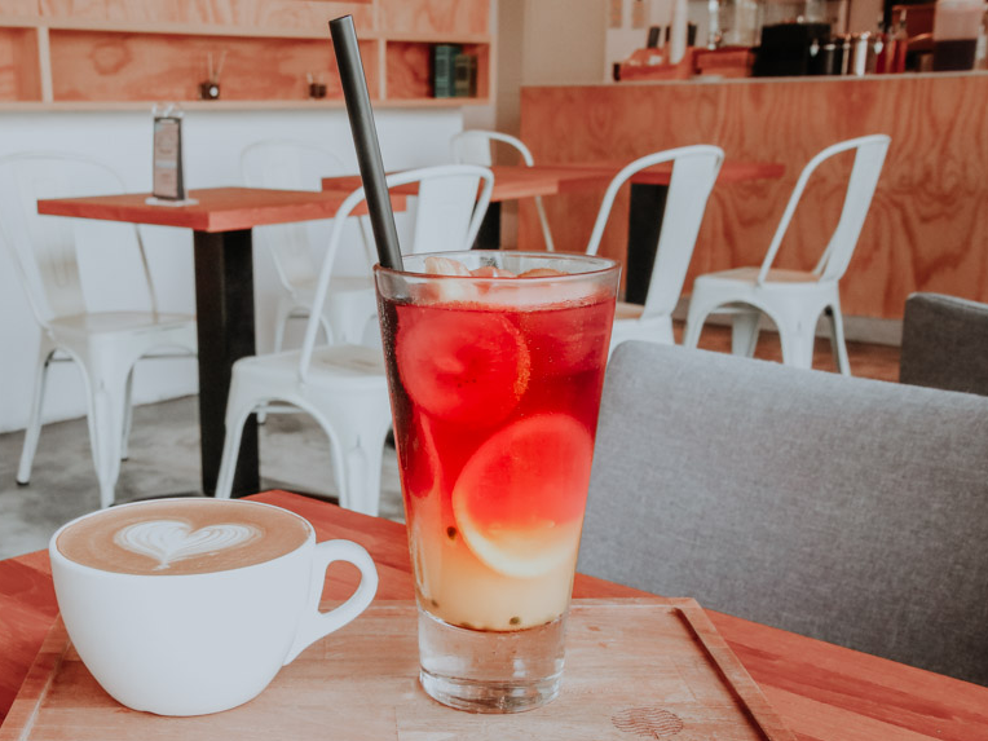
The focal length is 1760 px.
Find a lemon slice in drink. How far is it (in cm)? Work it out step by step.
Location: (526, 497)
Edges: (502, 573), (552, 414)
Apparent size = sqrt((552 - 502)^2 + (573 - 414)^2) = 167 px
Actual size: about 5.8 cm
Depth = focal length * actual size / apparent size = 1760 * 5.8 / 167 = 61.1 cm
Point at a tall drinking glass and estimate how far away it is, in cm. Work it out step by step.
Location: (494, 457)
Edges: (490, 709), (498, 255)
Apparent size = sqrt((498 - 490)^2 + (709 - 255)^2) = 454 px
Actual size: about 15.7 cm
Depth = focal length * actual size / apparent size = 1760 * 15.7 / 454 = 60.9 cm
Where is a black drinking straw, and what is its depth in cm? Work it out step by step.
Location: (365, 140)
Edges: (339, 18), (396, 269)
Apparent size = sqrt((396 - 339)^2 + (269 - 18)^2) = 257 px
Actual size: about 9.3 cm
Depth = focal length * actual size / apparent size = 1760 * 9.3 / 257 = 63.7 cm
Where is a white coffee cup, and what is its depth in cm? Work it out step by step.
Location: (197, 599)
Edges: (60, 607), (375, 586)
Apparent size = sqrt((375 - 60)^2 + (607 - 586)^2) = 316 px
Actual size: about 10.7 cm
Depth = focal length * actual size / apparent size = 1760 * 10.7 / 316 = 59.6 cm
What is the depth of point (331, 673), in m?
0.64
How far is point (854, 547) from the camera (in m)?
0.84
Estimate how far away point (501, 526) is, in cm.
60.7
